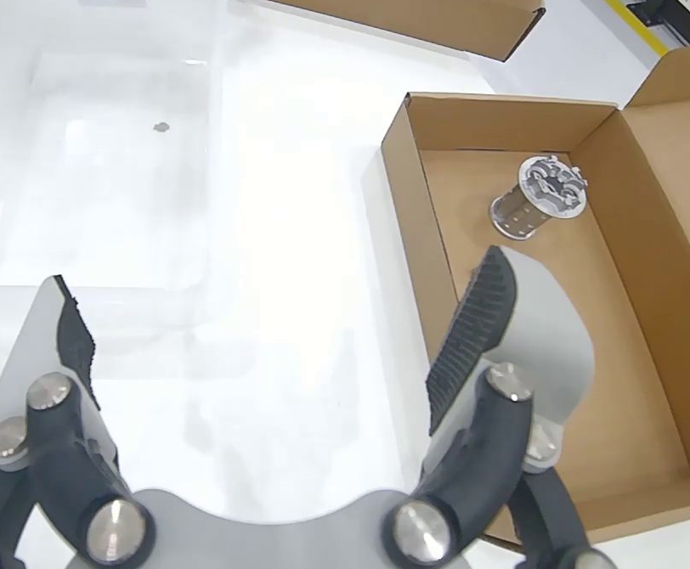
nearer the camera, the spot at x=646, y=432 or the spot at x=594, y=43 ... spot at x=646, y=432
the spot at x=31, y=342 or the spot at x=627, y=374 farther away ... spot at x=627, y=374
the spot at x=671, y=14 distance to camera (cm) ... 147.6
